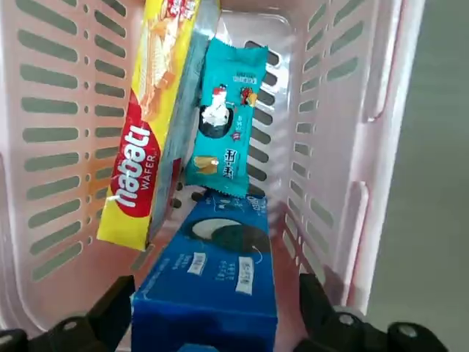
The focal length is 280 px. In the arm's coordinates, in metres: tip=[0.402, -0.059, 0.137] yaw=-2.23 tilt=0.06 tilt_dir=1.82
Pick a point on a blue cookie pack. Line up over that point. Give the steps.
Blue cookie pack: at (209, 279)
Going straight down, the gripper lands at: (219, 276)
Error right in the image ≈ -0.002 m
Error up in the image ≈ 0.012 m
Image right, in the arm's axes = (cos(yaw), sin(yaw)) = (cos(-2.23), sin(-2.23)) = (-0.612, -0.790)
Image up, in the arm's axes = (-sin(yaw), cos(yaw)) = (0.790, -0.612)
Move = error right * image right + error up * image up = -0.002 * (-0.612, -0.790) + 0.012 * (0.790, -0.612) = (0.011, -0.006) m
New position = tip + move = (0.402, -0.059) + (0.011, -0.006) = (0.413, -0.065) m
Distance to move = sqrt(0.011^2 + (-0.006)^2) = 0.013 m
Lined up already (within 0.02 m)? 0.013 < 0.02, so yes
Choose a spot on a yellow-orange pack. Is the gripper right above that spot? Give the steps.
Yellow-orange pack: at (149, 139)
Going straight down, the gripper lands at: (219, 276)
Error right in the image ≈ -0.047 m
Error up in the image ≈ 0.074 m
Image right, in the arm's axes = (cos(yaw), sin(yaw)) = (cos(-2.23), sin(-2.23)) = (-0.612, -0.790)
Image up, in the arm's axes = (-sin(yaw), cos(yaw)) = (0.790, -0.612)
Move = error right * image right + error up * image up = -0.047 * (-0.612, -0.790) + 0.074 * (0.790, -0.612) = (0.087, -0.008) m
New position = tip + move = (0.402, -0.059) + (0.087, -0.008) = (0.489, -0.067) m
Distance to move = sqrt(0.087^2 + (-0.008)^2) = 0.087 m
Lined up (within 0.02 m)? 0.087 >= 0.02, so no
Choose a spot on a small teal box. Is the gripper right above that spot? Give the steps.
Small teal box: at (225, 116)
Going straight down, the gripper lands at: (219, 276)
Error right in the image ≈ -0.004 m
Error up in the image ≈ 0.090 m
Image right, in the arm's axes = (cos(yaw), sin(yaw)) = (cos(-2.23), sin(-2.23)) = (-0.612, -0.790)
Image up, in the arm's axes = (-sin(yaw), cos(yaw)) = (0.790, -0.612)
Move = error right * image right + error up * image up = -0.004 * (-0.612, -0.790) + 0.090 * (0.790, -0.612) = (0.074, -0.052) m
New position = tip + move = (0.402, -0.059) + (0.074, -0.052) = (0.476, -0.111) m
Distance to move = sqrt(0.074^2 + (-0.052)^2) = 0.090 m
Lined up (within 0.02 m)? 0.090 >= 0.02, so no
